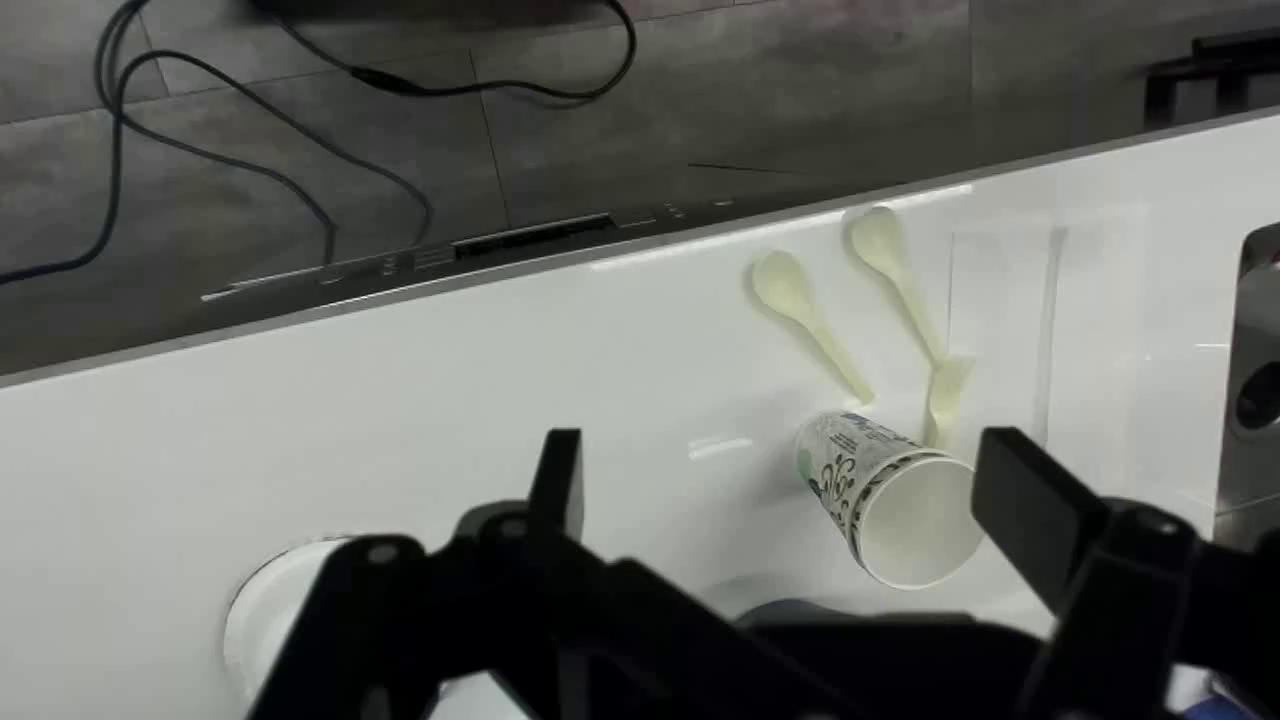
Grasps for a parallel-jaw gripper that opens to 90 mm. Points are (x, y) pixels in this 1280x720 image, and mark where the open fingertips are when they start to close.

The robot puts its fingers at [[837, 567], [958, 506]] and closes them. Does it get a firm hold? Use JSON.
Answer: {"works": true}

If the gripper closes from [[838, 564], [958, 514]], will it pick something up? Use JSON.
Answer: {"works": true}

